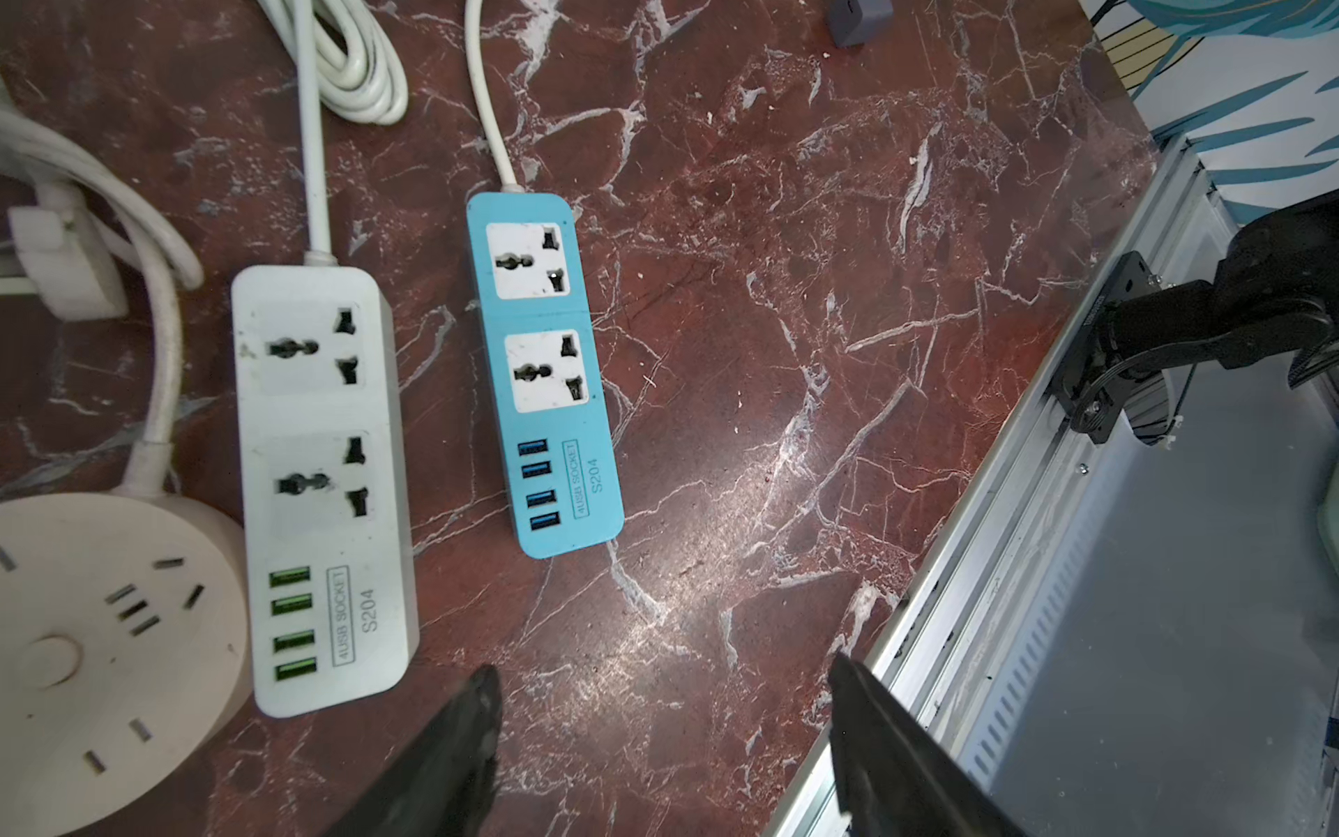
Tell me how long the blue power strip @ (x=565, y=492) is, end to end. (Unit: meters) 0.159 meters.
Estimate how far the white power strip @ (x=314, y=338) lies from the blue power strip @ (x=565, y=492) in the physical scene. (Unit: meters) Roughly 0.116 meters in a straight line.
Is the blue power strip @ (x=565, y=492)'s width under 0.02 meters? Yes or no? no
